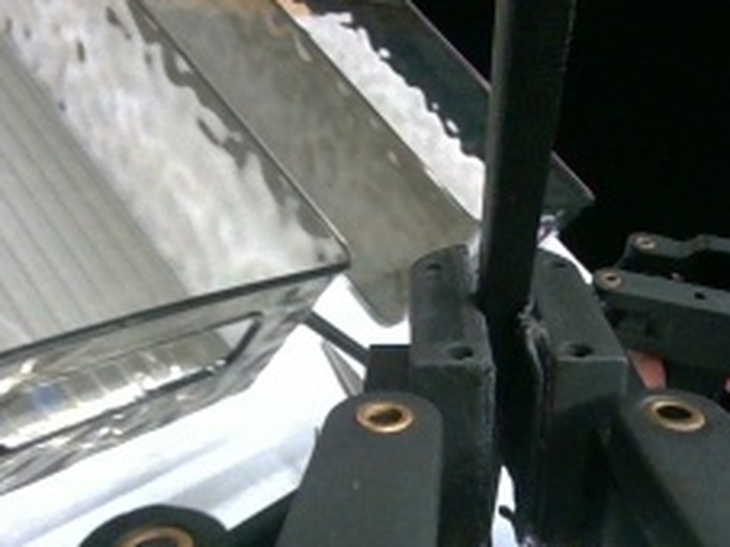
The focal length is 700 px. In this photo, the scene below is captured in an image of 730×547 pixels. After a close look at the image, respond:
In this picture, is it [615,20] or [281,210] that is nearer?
[281,210]

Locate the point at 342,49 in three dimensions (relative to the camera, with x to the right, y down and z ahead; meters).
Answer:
(-0.015, -0.164, 0.519)

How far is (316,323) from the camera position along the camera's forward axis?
323 millimetres

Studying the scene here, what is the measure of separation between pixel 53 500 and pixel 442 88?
1.165ft

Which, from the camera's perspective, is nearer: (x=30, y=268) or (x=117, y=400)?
(x=117, y=400)

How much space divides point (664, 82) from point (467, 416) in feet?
3.632

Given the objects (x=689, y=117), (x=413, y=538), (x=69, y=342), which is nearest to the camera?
(x=413, y=538)

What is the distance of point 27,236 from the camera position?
27.2cm

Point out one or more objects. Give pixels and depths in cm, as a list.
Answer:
- black stick (529, 107): 7.4 cm

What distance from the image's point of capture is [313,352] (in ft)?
1.030

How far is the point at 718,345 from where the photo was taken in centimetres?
17.7

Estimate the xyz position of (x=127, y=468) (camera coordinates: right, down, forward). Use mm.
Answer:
(-76, 63, 231)

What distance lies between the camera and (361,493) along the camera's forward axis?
6.1 centimetres

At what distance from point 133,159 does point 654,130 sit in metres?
0.948

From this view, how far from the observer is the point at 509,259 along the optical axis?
8.5cm

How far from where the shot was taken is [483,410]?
7.8 cm

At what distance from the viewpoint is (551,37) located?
6.9 cm

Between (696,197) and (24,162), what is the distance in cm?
98.3
